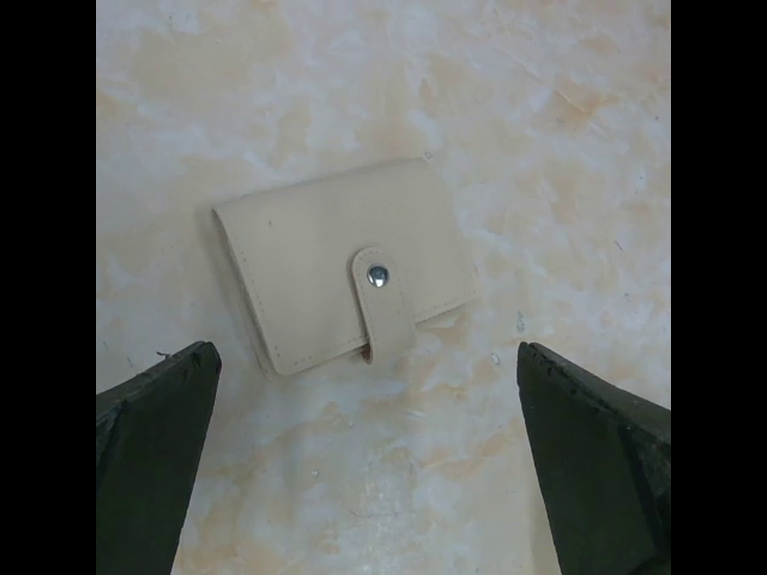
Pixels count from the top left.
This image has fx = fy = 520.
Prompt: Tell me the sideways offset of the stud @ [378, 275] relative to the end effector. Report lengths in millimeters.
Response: right: 5 mm

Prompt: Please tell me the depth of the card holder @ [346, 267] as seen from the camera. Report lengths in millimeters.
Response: 216 mm

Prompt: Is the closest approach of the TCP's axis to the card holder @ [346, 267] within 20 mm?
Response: nope

